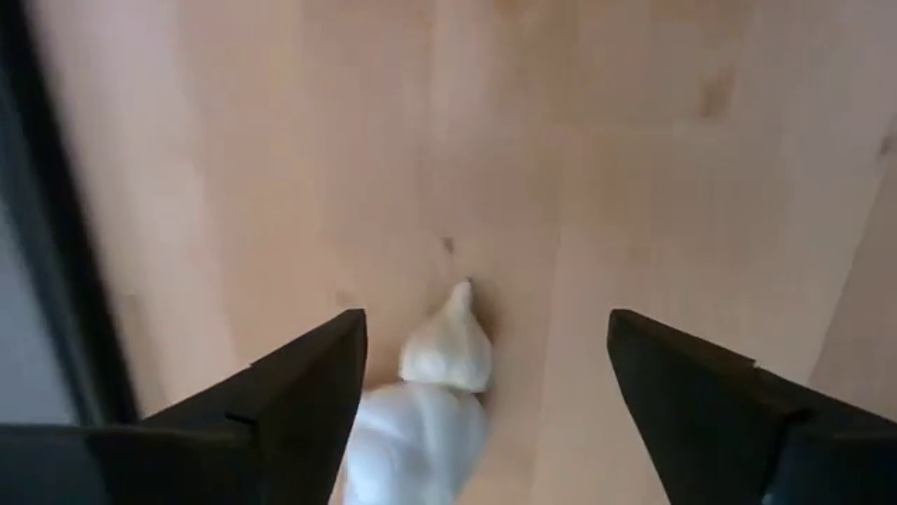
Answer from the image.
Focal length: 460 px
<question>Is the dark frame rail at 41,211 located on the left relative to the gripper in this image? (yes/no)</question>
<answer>Yes.</answer>
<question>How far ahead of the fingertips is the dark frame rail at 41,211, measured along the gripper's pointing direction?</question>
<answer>Approx. 3.2 inches.</answer>
